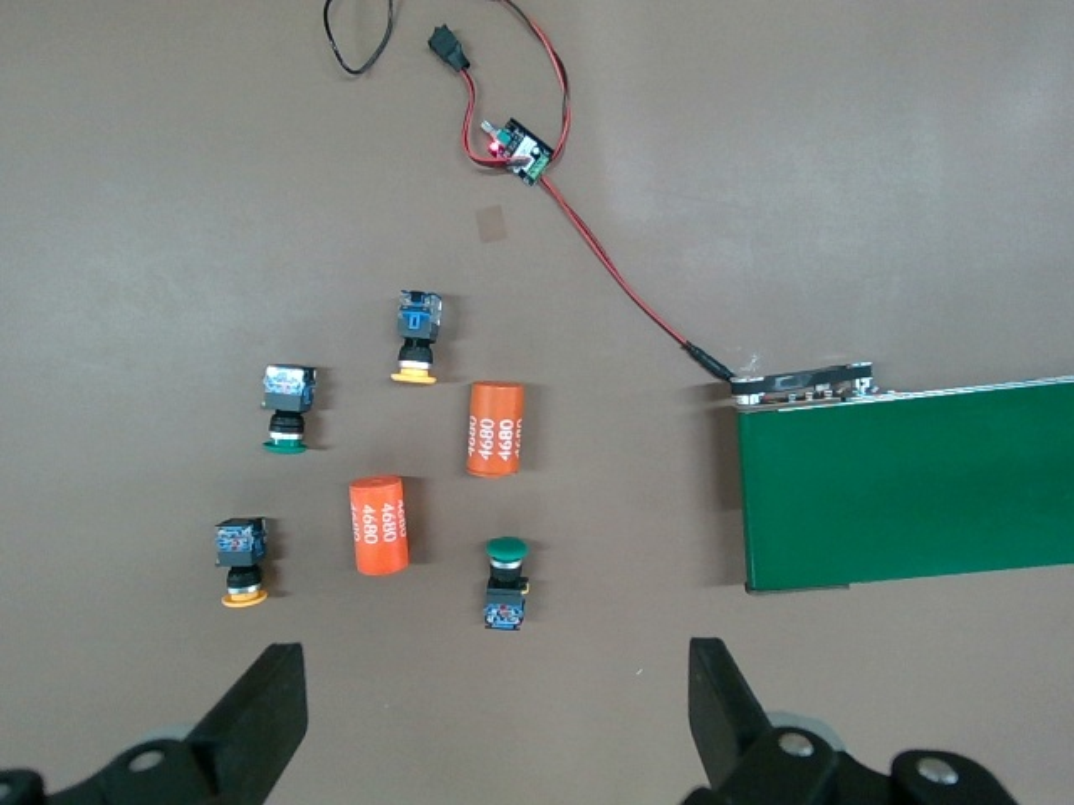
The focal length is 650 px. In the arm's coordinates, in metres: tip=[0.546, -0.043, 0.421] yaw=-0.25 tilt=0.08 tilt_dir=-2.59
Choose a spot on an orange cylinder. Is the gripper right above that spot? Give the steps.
Orange cylinder: at (378, 515)
Going straight down, the gripper lands at: (557, 409)
Error right in the image ≈ -0.156 m
Error up in the image ≈ -0.086 m
Image right, in the arm's axes = (cos(yaw), sin(yaw)) = (cos(-0.25), sin(-0.25)) = (0.969, -0.247)
Image up, in the arm's axes = (-sin(yaw), cos(yaw)) = (0.247, 0.969)
Move = error right · image right + error up · image up = -0.156 · (0.969, -0.247) + (-0.086) · (0.247, 0.969) = (-0.172, -0.045) m
Goal = tip + move = (0.546, -0.043) + (-0.172, -0.045) = (0.374, -0.088) m
Distance to move = √((-0.172)² + (-0.045)²) = 0.178 m
Lined up (within 0.02 m)? 0.178 ≥ 0.02, so no
